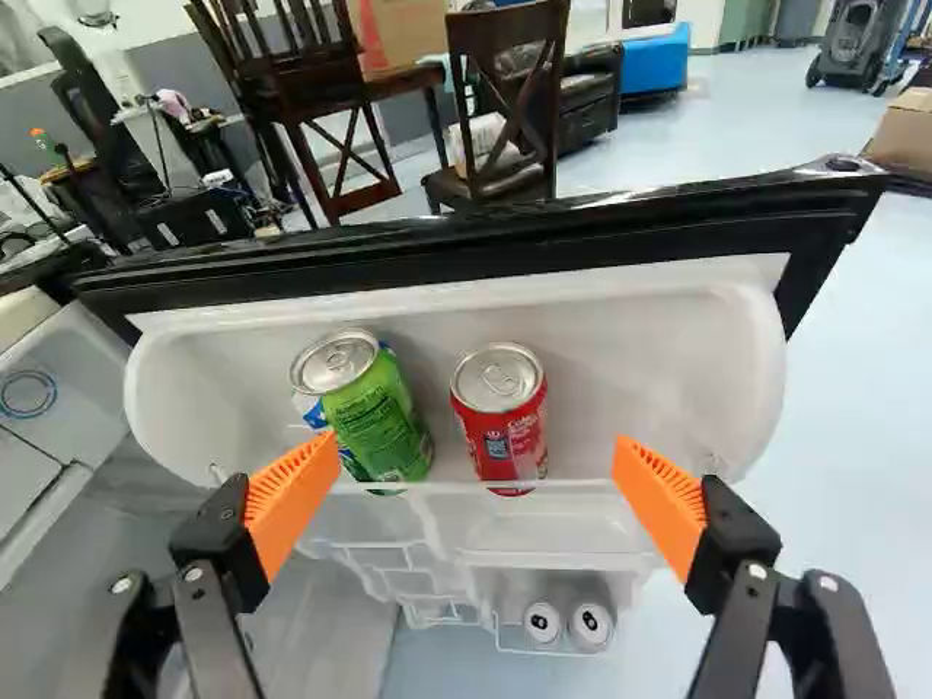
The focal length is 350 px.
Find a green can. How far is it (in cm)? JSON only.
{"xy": [380, 425], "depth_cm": 21.0}
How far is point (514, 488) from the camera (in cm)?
23.2
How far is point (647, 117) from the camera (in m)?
3.038
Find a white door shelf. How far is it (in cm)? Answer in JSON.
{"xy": [641, 342], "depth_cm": 21.9}
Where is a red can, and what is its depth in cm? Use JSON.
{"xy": [503, 420], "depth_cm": 18.7}
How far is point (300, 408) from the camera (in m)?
0.197
